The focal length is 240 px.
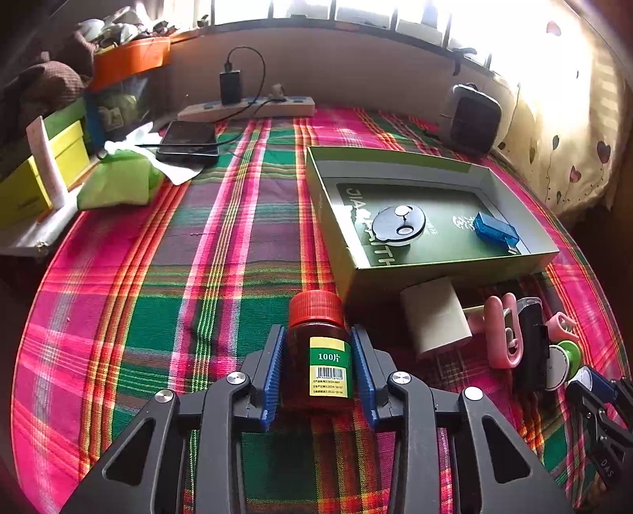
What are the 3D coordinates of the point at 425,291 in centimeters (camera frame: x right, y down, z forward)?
(6.2, 1.2, 12.7)

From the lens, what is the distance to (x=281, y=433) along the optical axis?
3.76 inches

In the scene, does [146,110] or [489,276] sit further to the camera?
[146,110]

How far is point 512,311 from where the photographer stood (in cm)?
11.9

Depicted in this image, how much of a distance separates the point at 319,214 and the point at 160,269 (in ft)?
0.406

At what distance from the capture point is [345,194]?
0.213m

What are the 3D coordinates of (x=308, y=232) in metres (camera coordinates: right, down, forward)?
(-0.005, -0.027, 0.179)

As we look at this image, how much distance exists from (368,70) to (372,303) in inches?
21.68

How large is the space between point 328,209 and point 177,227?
0.124m

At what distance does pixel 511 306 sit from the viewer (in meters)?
0.120

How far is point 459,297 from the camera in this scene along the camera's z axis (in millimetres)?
152

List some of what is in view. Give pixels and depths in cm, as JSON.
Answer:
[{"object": "power strip", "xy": [245, 109], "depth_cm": 34.1}, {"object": "phone", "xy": [188, 133], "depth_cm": 26.2}, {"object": "open green box", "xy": [435, 272], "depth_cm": 12.8}, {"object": "brown pill bottle", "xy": [322, 356], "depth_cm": 9.5}, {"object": "round white disc", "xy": [398, 223], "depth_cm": 16.6}]

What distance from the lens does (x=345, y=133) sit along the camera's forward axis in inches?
13.04

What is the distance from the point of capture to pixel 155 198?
19.8 cm

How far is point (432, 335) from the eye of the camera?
113mm

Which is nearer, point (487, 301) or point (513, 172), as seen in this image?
point (487, 301)

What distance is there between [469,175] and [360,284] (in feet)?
0.802

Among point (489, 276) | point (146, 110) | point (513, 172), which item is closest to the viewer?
point (489, 276)
